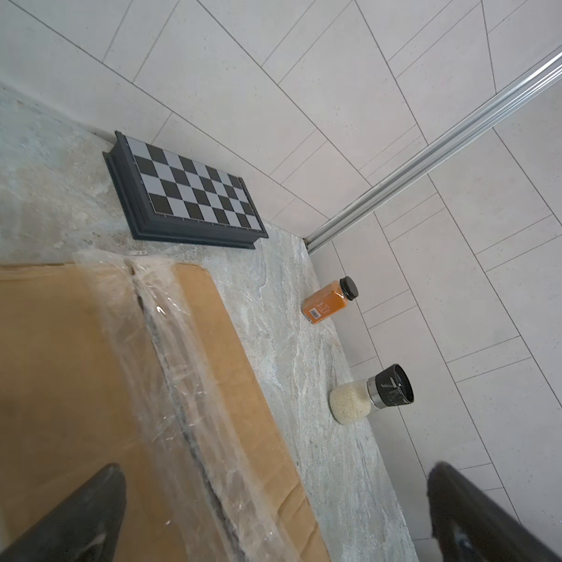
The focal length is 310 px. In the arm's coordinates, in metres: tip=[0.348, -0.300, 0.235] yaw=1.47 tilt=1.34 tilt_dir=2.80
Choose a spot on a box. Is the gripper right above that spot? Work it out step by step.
Box: at (33, 414)
Where the gripper would land: (152, 521)
Gap right in the image ≈ -0.057 m
Gap up in the image ≈ 0.022 m
Image right, in the arm's axes = (cos(yaw), sin(yaw)) = (cos(1.47), sin(1.47)) = (0.101, 0.995)
Image up, in the arm's axes = (-sin(yaw), cos(yaw)) = (-0.995, 0.101)
Move = gap right × image right + gap up × image up = -0.057 × (0.101, 0.995) + 0.022 × (-0.995, 0.101) = (-0.028, -0.054) m
Target = tip + move = (0.348, -0.300) + (-0.028, -0.054) = (0.320, -0.354) m
Distance to move = √((-0.028)² + (-0.054)²) = 0.061 m
Lined up (within 0.02 m)? 0.061 ≥ 0.02, so no
